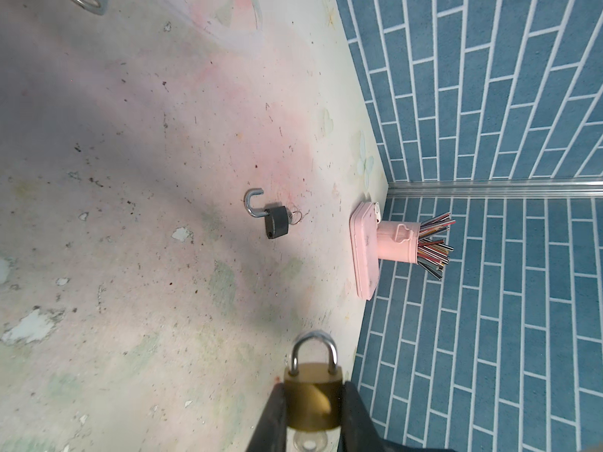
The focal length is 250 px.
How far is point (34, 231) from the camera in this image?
13.7 centimetres

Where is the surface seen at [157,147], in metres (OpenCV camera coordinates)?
(-0.102, -0.051, 0.189)

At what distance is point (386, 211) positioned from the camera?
0.795 m

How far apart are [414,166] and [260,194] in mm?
569

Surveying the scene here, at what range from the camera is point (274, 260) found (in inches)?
12.08

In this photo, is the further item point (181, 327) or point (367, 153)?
point (367, 153)

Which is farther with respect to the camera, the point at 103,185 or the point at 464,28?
the point at 464,28

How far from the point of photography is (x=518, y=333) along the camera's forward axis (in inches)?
20.47

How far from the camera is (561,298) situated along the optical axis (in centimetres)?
51.3

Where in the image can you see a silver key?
[307,442]

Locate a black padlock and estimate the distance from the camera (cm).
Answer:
[275, 220], 28.6 cm

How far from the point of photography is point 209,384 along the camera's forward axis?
9.11 inches

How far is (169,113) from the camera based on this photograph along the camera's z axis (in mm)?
196

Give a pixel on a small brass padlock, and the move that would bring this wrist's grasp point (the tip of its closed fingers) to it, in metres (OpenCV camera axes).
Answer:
(314, 399), offset (0.001, -0.006, -0.012)

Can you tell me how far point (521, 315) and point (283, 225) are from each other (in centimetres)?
59.1

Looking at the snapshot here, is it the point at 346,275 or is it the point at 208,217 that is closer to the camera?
the point at 208,217

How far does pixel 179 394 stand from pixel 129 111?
0.202 metres

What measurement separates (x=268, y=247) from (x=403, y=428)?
1.814ft

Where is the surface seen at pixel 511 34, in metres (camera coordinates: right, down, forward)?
(0.321, -0.271, 0.398)

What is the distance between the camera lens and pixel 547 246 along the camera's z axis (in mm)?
565
